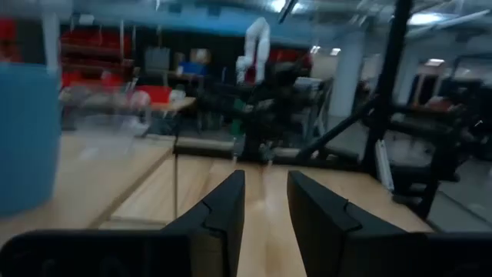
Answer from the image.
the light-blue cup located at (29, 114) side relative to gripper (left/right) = left
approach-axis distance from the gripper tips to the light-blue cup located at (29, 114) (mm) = 67
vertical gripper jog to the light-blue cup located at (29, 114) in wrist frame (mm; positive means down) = -15
